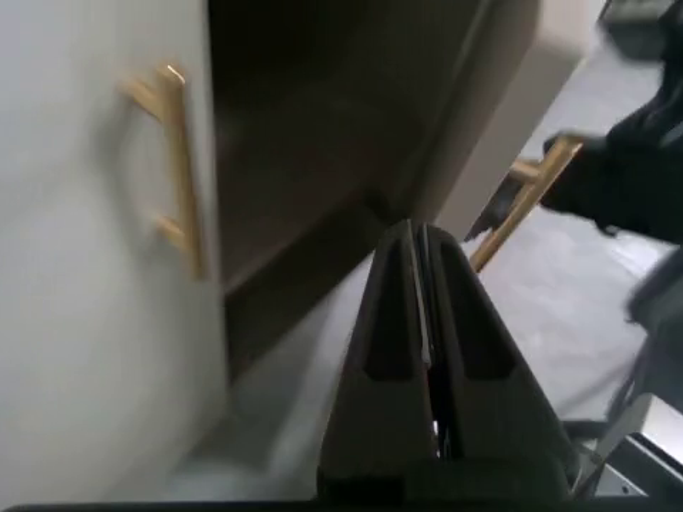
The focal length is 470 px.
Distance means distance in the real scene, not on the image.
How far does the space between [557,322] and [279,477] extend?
61.7 cm

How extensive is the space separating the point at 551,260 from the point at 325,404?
59.1 cm

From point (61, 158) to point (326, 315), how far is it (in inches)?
27.92

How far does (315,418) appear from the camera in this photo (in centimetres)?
81.2

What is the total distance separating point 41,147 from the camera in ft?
0.709

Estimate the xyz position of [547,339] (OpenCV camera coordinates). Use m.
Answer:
(0.416, 0.168, 0.906)

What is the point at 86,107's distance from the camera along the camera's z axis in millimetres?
220

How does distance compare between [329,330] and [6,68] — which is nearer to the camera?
[6,68]

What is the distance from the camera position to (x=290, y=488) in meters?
0.747

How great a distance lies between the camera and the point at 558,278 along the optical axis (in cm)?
99.5

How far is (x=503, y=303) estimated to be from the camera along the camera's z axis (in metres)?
0.912

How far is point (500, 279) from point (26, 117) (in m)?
0.871

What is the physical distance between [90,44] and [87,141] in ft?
0.155

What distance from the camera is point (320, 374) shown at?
85.7 cm

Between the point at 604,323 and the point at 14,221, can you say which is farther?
the point at 604,323

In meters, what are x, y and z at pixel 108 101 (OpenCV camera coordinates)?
(-0.107, -0.072, 0.226)

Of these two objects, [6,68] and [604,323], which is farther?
[604,323]

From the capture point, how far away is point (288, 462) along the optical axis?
2.521ft

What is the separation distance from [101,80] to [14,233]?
8.5 cm

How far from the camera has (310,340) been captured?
34.73 inches

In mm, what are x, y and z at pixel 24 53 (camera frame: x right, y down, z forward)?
(-119, -76, 186)
